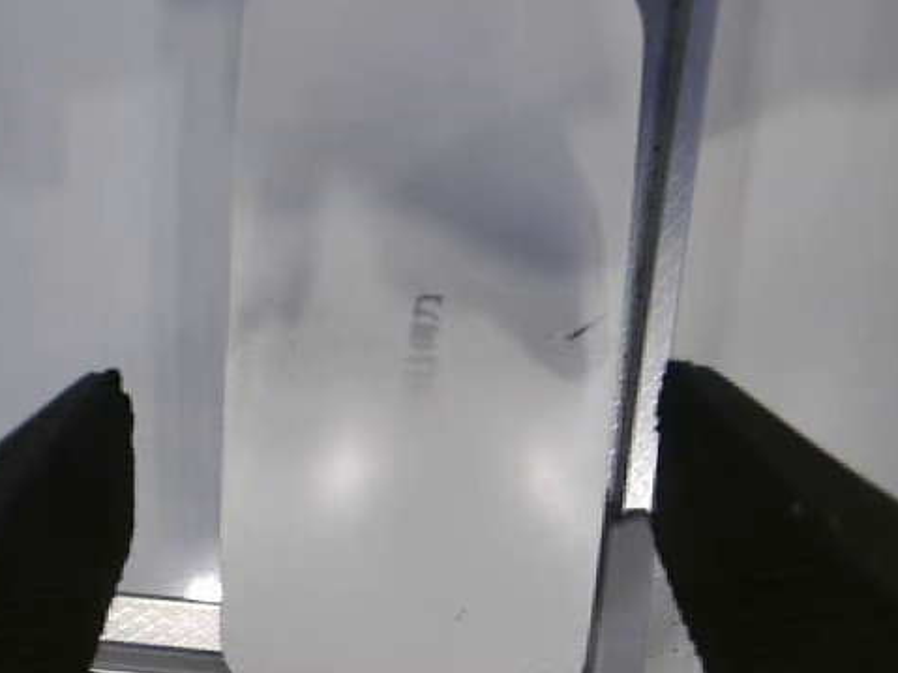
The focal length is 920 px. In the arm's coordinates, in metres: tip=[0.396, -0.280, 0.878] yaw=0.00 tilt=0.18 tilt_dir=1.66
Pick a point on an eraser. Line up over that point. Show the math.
Eraser: pixel (434, 250)
Going straight down, the gripper lands at: (388, 361)
Gap right in the picture ≈ 0.007 m
Gap up in the picture ≈ 0.017 m
Picture right, in the arm's axes = (cos(yaw), sin(yaw)) = (cos(0.00), sin(0.00)) = (1.000, 0.000)
Picture up, in the arm's axes = (-sin(yaw), cos(yaw)) = (0.000, 1.000)
Move = gap right · picture right + gap up · picture up = 0.007 · (1.000, 0.000) + 0.017 · (0.000, 1.000) = (0.007, 0.017) m
New position = tip + move = (0.396, -0.280) + (0.007, 0.017) = (0.403, -0.263) m
Length of the move = √(0.007² + 0.017²) = 0.018 m
Lined up to begin with (within 0.02 m)? 0.018 < 0.02, so yes
